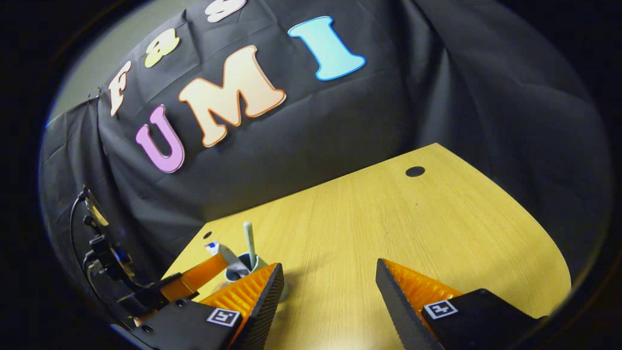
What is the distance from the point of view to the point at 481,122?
0.461m

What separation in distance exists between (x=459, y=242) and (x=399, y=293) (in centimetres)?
20.7

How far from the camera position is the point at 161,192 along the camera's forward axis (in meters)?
0.773

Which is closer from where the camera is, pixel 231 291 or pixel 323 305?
pixel 231 291

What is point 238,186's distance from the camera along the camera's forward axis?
74.1 centimetres

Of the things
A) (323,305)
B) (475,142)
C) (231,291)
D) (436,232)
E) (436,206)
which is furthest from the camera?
(475,142)

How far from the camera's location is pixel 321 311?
213 mm

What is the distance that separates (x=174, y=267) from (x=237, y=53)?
3.034 feet

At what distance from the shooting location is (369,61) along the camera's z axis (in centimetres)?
49.7

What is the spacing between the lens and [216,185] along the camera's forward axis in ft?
2.450

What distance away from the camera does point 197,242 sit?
2.185 ft

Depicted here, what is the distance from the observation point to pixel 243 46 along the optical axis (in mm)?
527

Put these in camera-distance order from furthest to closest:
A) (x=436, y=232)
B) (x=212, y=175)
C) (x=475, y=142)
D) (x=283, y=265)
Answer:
(x=212, y=175) → (x=475, y=142) → (x=283, y=265) → (x=436, y=232)

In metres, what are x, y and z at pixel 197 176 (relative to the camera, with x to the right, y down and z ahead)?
(-0.492, 0.003, 0.734)

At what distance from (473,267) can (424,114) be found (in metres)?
0.567

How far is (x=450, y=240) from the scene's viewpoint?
0.711ft

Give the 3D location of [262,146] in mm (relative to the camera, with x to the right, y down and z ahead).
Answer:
(-172, -114, 669)

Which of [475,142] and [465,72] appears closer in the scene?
[465,72]

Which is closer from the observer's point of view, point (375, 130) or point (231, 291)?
point (231, 291)

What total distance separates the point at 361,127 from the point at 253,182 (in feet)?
1.487

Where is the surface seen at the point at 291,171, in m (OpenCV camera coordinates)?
(-0.070, -0.015, 0.688)

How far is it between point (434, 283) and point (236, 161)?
2.396 feet

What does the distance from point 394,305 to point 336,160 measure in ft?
1.920
